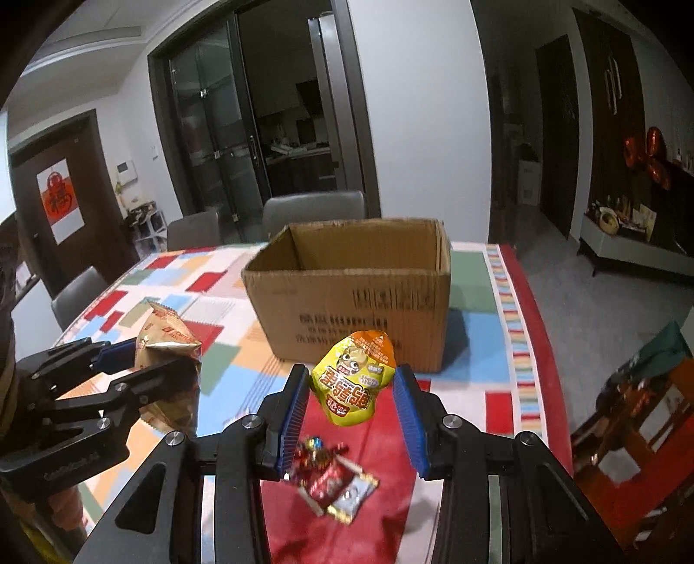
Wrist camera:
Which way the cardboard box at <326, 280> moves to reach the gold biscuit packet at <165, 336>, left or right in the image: left.
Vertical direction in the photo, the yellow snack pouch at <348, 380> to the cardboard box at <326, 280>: up.
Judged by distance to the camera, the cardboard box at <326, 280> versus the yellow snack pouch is farther.
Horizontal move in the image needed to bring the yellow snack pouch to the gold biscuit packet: left.
